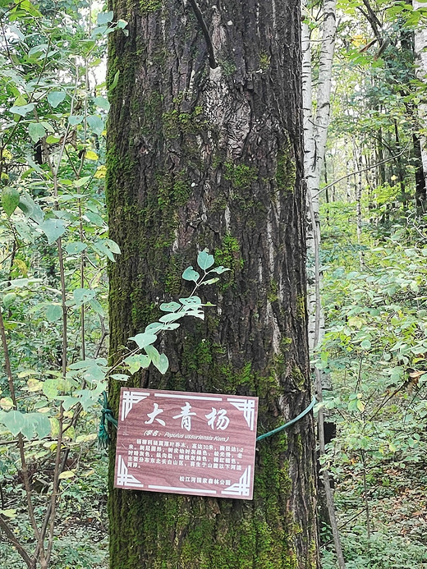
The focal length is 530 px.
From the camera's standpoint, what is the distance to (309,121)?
200 inches

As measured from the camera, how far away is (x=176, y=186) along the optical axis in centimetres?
139

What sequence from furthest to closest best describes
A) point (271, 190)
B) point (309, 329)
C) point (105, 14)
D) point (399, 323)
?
point (309, 329)
point (399, 323)
point (271, 190)
point (105, 14)

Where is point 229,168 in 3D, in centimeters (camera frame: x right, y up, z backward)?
(4, 30, -138)

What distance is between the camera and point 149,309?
4.63ft

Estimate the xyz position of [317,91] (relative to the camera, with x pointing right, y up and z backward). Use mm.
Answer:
(1068, 1983, -5488)

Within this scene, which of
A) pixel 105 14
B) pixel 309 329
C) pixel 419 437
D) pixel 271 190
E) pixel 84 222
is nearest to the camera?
pixel 105 14

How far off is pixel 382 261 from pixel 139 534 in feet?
8.48

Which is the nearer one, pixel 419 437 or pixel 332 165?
pixel 419 437

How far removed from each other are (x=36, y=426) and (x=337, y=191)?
24264 mm

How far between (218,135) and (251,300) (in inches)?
17.1

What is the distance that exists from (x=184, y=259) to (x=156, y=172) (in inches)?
9.7

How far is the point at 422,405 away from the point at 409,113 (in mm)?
3916

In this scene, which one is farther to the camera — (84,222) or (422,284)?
(422,284)

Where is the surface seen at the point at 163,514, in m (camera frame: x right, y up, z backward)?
(-0.12, -0.58, -1.34)

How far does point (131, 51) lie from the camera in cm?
147

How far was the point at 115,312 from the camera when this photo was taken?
149cm

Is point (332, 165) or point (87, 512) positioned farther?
point (332, 165)

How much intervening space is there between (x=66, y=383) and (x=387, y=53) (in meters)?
7.87

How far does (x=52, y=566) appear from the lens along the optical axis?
14.6ft

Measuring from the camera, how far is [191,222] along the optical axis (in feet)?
4.54

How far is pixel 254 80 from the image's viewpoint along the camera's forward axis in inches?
55.1

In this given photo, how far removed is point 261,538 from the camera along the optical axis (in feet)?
4.32
